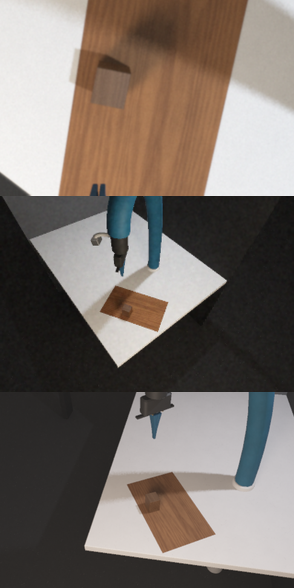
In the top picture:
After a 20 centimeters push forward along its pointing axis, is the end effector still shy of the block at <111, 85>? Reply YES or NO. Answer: YES.
